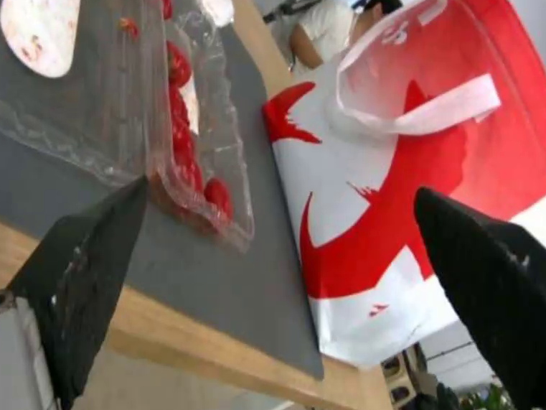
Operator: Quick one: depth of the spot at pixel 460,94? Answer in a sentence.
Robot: In camera coordinates, the spot at pixel 460,94 has a depth of 31.9 centimeters.
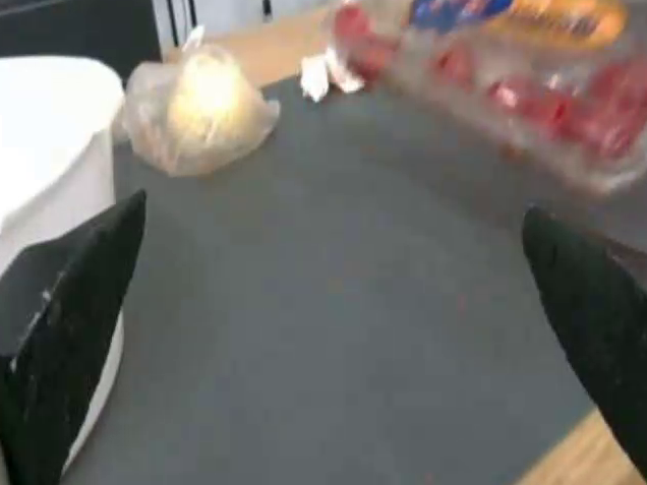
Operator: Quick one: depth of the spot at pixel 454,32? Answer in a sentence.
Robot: In camera coordinates, the spot at pixel 454,32 has a depth of 24.7 centimeters.
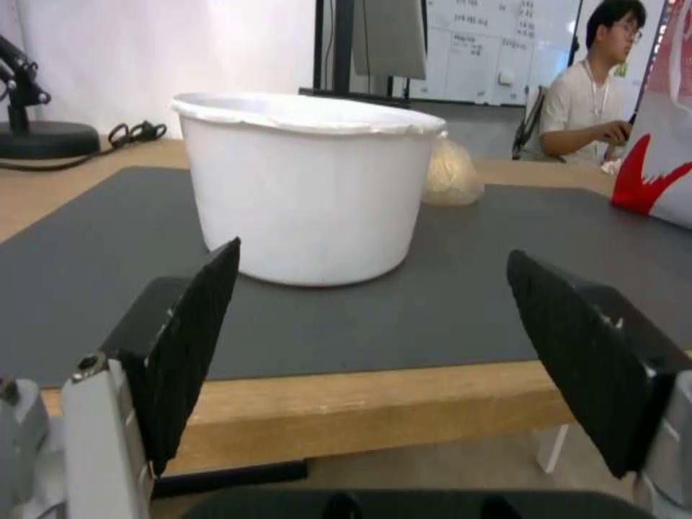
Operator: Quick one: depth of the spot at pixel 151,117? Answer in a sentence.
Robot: In camera coordinates, the spot at pixel 151,117 has a depth of 70.8 centimeters.
